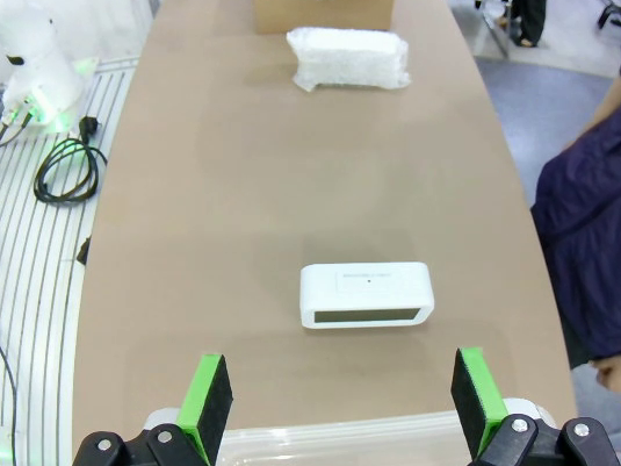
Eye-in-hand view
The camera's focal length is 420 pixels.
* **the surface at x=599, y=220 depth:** 0.516 meters.
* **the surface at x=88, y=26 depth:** 1.653 meters.
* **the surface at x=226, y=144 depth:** 0.582 meters.
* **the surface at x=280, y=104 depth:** 0.617 meters.
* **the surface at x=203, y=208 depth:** 0.533 meters.
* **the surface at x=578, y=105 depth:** 1.939 meters.
